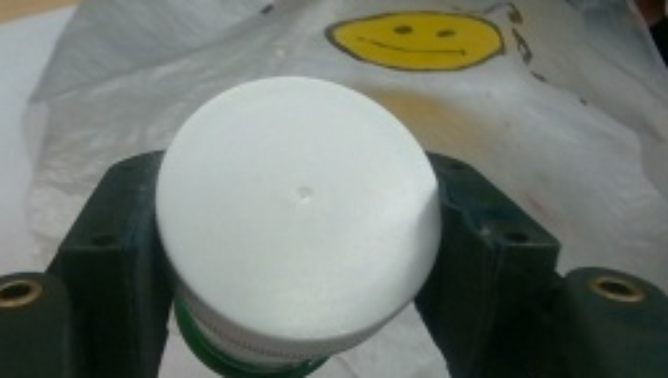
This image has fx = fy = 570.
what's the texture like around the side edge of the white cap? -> finely ridged
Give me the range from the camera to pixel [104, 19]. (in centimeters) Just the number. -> 31.0
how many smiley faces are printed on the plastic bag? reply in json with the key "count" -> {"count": 1}
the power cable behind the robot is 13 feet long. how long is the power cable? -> 13 feet
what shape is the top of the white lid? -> round
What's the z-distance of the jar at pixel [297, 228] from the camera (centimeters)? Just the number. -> 9.2
